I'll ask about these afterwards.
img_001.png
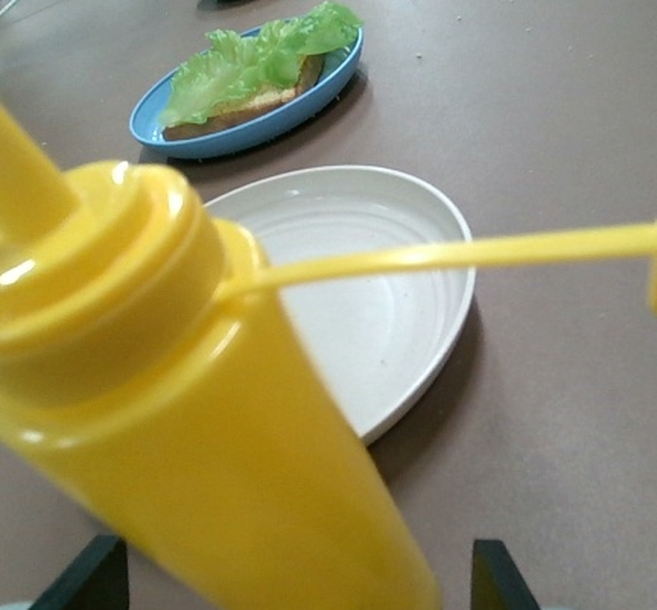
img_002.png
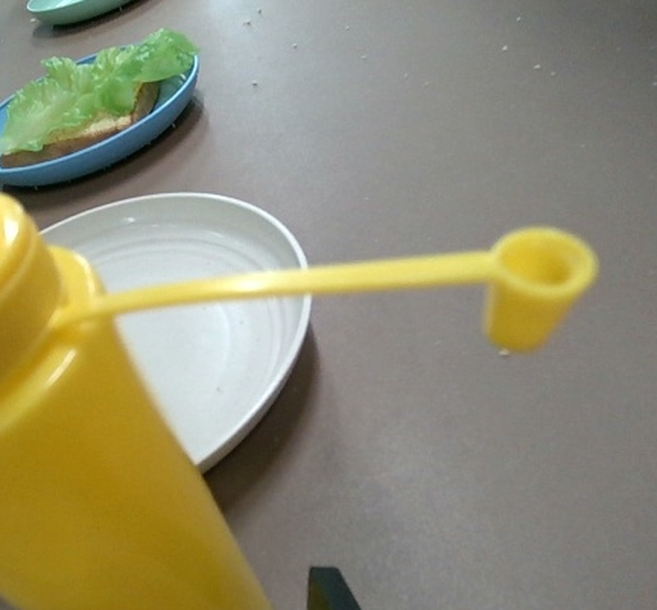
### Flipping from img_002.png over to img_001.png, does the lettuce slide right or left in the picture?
Right

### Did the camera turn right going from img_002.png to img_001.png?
No

